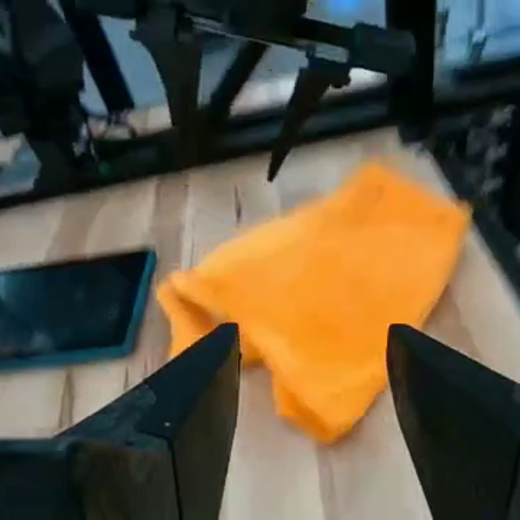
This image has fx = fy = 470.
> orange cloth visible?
Yes.
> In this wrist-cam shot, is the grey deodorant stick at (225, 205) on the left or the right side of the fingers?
I can't see the grey deodorant stick here.
